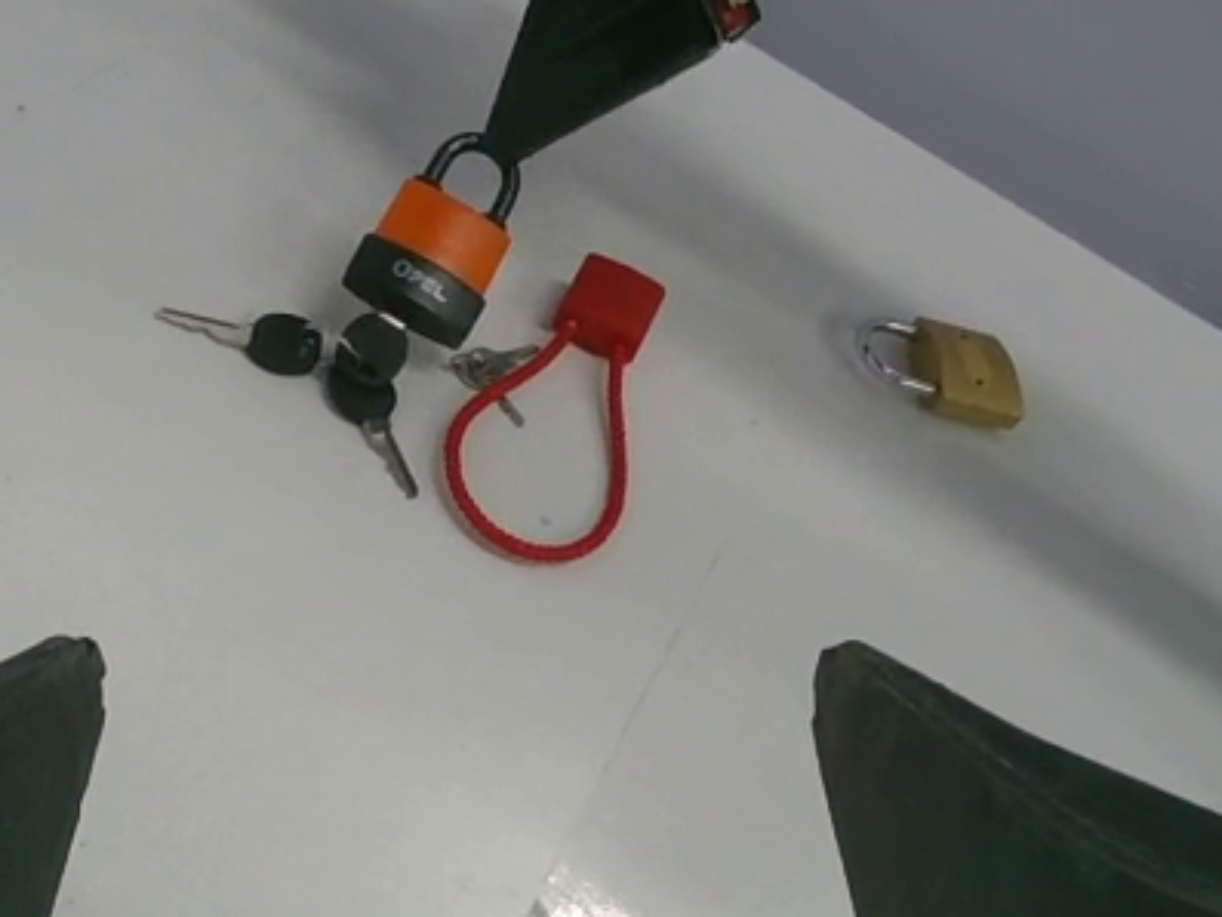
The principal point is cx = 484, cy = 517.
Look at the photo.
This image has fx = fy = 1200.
Prompt: Report x, y, z in cm for the thin silver key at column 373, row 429, relative to the camera, with axes x right, y up, z backward.
Response: -3.5, 2.8, -38.8

